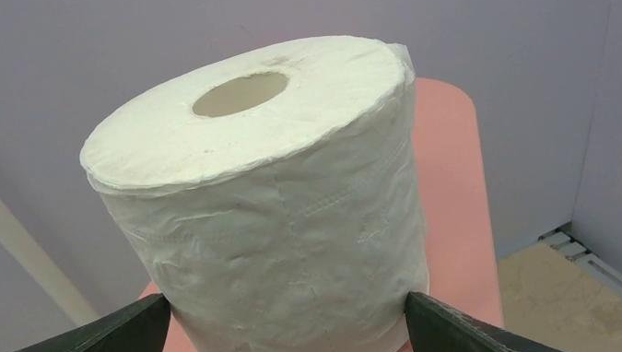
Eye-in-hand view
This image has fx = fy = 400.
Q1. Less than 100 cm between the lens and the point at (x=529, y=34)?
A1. Yep.

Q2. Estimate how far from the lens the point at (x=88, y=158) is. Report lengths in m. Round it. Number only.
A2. 0.11

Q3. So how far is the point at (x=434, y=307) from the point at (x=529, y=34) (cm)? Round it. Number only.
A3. 47

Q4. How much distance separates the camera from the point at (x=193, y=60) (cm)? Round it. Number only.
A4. 38

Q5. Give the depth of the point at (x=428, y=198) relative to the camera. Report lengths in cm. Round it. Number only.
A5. 23

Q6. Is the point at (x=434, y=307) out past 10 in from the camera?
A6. Nope.

